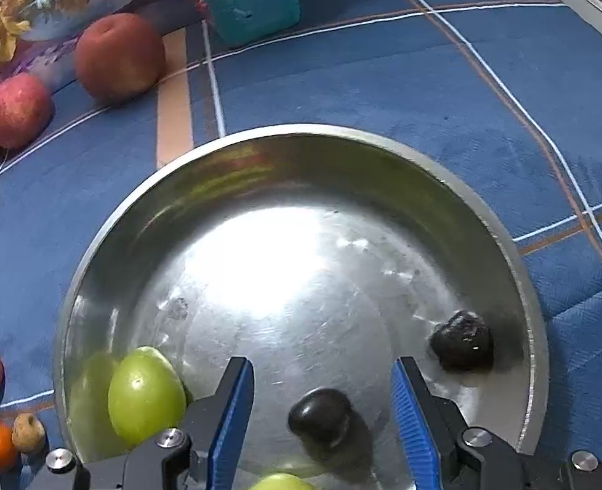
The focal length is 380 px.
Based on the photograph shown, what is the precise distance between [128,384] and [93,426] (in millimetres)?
40

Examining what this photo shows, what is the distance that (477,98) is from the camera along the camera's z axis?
0.743 ft

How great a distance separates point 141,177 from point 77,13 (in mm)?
218

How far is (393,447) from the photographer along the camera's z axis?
0.499 feet

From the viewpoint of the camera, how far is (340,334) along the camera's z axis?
0.18 metres

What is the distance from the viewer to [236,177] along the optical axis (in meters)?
0.20

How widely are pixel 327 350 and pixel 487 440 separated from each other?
113 mm

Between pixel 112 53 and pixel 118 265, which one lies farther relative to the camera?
pixel 112 53

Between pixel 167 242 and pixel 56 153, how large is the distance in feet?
0.56

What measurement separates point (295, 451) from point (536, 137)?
0.778 ft

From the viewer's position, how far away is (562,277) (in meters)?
0.17

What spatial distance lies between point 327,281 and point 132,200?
0.377 feet

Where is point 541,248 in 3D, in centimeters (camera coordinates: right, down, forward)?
(13.2, 0.0, 17.8)

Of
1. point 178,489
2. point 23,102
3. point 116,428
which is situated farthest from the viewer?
point 23,102

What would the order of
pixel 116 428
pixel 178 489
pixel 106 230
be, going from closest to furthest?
pixel 178 489 → pixel 116 428 → pixel 106 230

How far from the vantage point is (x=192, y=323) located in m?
0.19

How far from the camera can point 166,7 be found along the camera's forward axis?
30.1 cm

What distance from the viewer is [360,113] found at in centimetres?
23.1

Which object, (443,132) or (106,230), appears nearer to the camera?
(106,230)

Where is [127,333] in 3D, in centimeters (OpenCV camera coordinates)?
(-9.7, 4.8, 19.1)

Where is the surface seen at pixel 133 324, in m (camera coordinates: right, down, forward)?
(-0.094, 0.043, 0.193)

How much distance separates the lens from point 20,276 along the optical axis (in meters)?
0.23

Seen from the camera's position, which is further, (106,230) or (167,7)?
(167,7)
